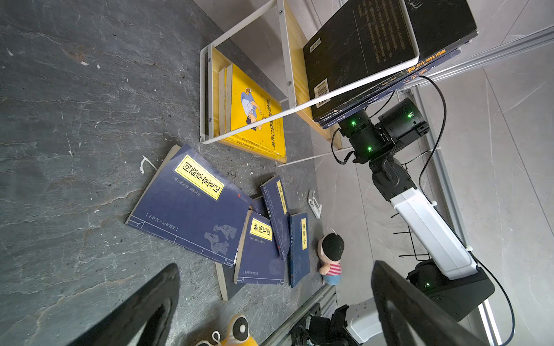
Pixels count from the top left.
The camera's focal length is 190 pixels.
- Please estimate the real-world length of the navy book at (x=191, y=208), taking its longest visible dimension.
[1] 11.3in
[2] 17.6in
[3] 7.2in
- 3
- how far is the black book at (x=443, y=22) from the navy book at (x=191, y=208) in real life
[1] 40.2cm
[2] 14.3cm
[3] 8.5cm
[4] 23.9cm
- 1
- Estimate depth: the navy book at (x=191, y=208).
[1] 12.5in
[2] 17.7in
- 1
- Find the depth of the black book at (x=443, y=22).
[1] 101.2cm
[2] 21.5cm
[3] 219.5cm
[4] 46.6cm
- 2
